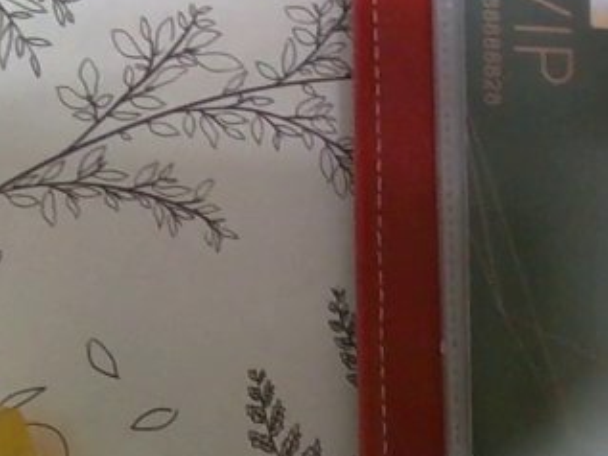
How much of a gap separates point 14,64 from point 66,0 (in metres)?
0.013

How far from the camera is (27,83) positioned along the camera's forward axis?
11.8 cm

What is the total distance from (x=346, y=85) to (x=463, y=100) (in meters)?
0.020

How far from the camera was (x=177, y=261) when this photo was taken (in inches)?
4.76

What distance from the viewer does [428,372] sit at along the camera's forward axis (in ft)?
0.386

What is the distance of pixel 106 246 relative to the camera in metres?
0.120

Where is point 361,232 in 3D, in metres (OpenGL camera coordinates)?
(0.009, -0.001, -0.118)

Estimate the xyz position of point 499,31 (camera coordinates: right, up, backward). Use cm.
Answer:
(3.2, 3.2, -11.6)

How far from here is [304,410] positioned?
0.123m

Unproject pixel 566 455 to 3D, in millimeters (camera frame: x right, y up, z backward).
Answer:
(42, -36, -119)

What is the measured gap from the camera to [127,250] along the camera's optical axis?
0.394ft

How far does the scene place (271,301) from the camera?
0.122 metres

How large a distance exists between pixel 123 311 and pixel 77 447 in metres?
0.021

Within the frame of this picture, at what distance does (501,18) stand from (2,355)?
0.304 ft

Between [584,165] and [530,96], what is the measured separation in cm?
1.4

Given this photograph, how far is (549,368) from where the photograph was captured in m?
0.117

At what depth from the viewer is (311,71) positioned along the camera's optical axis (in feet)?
0.401

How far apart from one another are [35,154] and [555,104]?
82mm
